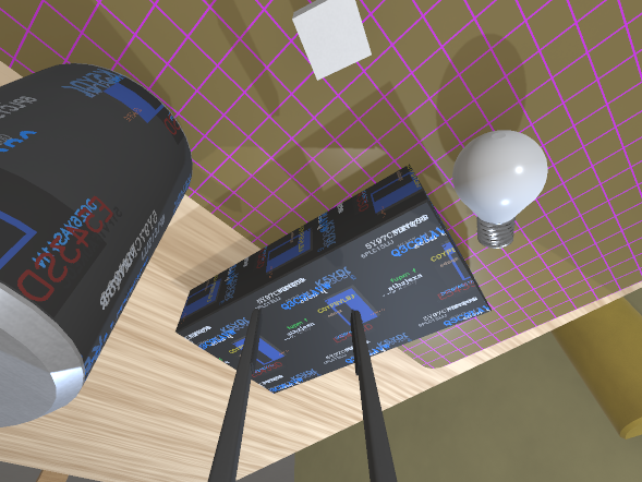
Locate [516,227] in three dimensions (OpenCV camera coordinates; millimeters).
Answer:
(111, -8, 196)

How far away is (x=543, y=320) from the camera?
0.826ft

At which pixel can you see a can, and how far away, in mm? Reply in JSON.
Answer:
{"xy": [59, 229], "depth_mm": 80}

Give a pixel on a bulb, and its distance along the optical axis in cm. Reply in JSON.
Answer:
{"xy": [499, 181], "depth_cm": 13.6}

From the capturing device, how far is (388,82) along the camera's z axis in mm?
143

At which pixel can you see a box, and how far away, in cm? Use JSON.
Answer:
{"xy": [336, 275], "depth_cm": 16.9}

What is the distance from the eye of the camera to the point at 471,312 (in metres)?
0.190

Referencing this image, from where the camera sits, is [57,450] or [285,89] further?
[57,450]

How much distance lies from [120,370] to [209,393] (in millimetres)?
77

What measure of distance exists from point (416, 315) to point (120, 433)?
1.146ft

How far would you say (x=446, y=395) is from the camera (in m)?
0.508

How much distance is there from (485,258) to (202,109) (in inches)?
7.06

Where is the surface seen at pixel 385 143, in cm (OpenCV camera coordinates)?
(3.0, -4.6, 16.0)

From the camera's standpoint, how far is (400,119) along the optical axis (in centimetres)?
15.3

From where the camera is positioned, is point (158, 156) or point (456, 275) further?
point (456, 275)

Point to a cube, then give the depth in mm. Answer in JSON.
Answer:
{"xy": [331, 32], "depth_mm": 113}

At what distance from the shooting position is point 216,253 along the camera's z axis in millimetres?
203

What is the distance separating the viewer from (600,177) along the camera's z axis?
176 mm

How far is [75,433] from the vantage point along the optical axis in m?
0.354

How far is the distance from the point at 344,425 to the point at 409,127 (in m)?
0.319
